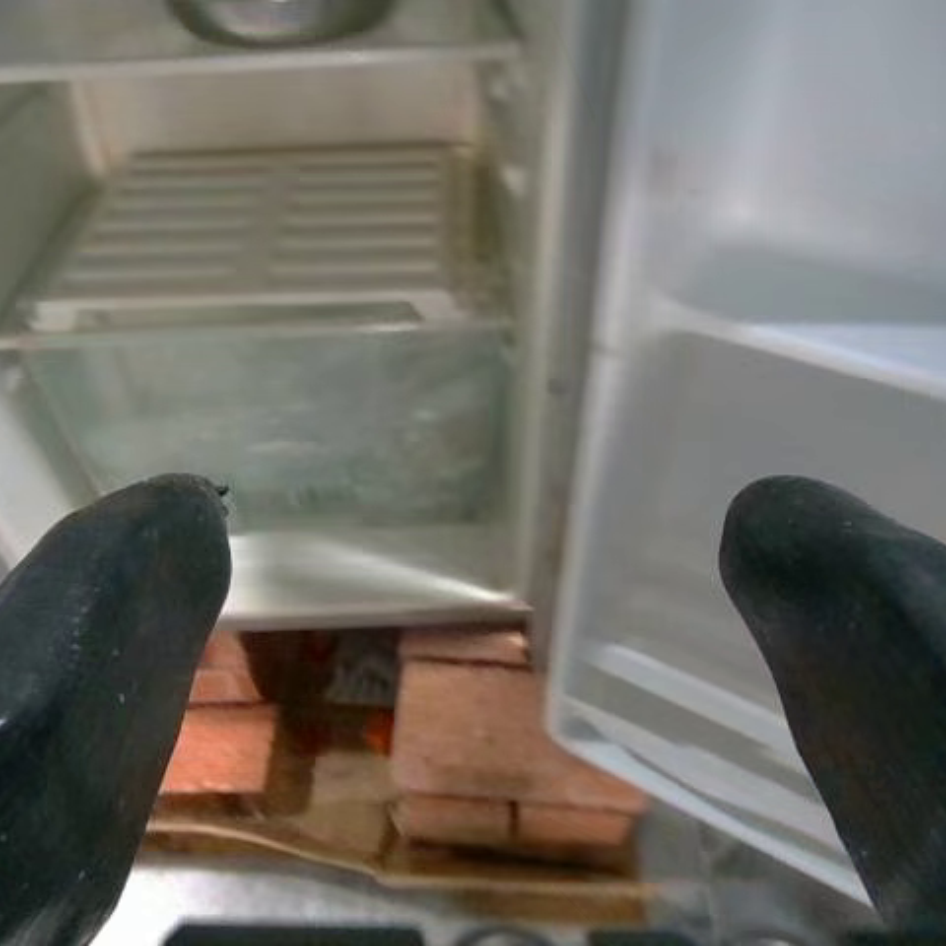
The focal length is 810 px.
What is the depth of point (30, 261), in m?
0.616
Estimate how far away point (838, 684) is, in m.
0.079
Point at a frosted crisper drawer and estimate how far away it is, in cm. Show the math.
Location: (375, 428)
Edge pixels: (64, 430), (503, 430)
Span in the image = 503 - 64 = 439 px
Physical span ≈ 34.6 cm
Distance = focal length · physical span / span in the image = 810 · 34.6 / 439 = 63.8 cm
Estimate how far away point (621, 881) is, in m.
0.692
